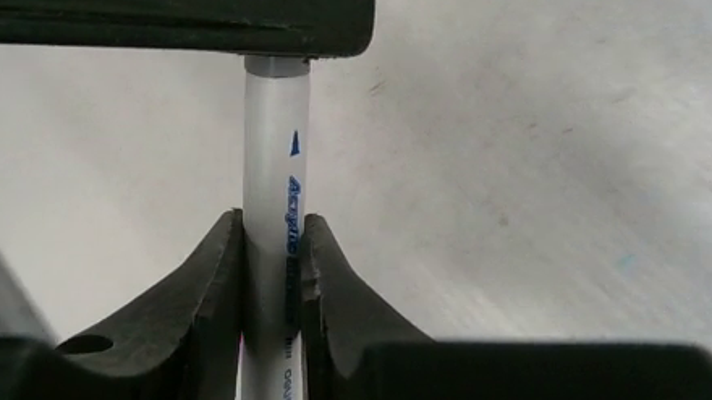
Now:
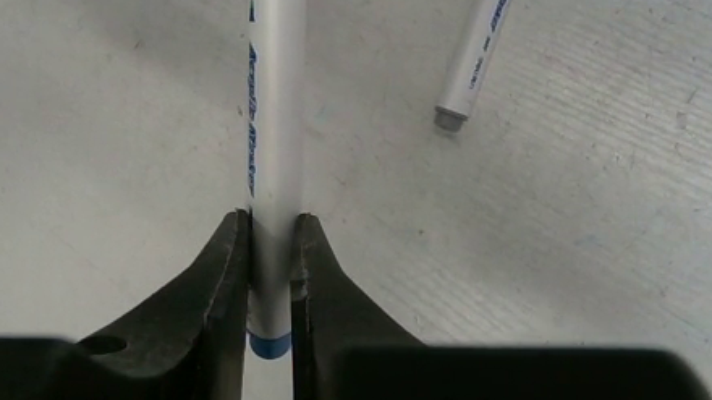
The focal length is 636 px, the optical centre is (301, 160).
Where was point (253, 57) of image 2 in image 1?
moved
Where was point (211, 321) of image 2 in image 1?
on the gripper
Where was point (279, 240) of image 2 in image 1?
moved
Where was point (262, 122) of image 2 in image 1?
moved
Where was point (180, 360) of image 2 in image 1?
on the gripper
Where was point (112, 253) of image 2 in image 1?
hidden
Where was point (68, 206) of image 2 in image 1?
hidden
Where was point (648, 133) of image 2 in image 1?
out of view
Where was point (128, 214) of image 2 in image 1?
hidden
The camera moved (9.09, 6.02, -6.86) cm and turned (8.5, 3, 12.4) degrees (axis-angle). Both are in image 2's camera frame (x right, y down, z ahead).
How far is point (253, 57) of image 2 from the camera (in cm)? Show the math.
Same point in image 1: it moved, so can't triangulate
Depth ≈ 13.6 cm
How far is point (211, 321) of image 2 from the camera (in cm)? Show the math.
Same point in image 1: it moves with the camera, so can't triangulate
Depth ≈ 8.6 cm
